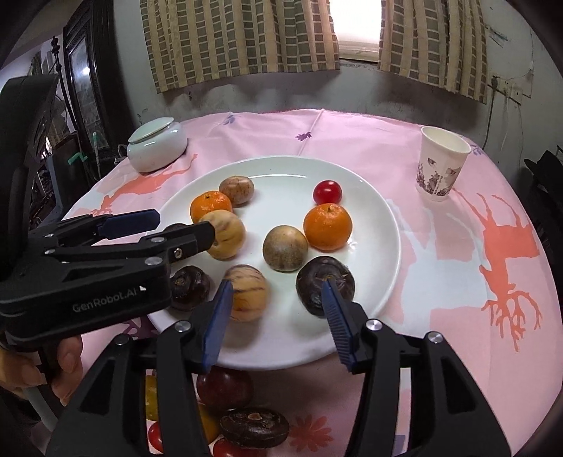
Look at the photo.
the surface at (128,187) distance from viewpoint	349 millimeters
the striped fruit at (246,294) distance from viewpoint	130 millimeters
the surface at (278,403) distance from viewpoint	117 millimeters
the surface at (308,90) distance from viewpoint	784 millimeters
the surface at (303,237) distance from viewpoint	184 millimeters
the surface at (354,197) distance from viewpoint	229 millimeters
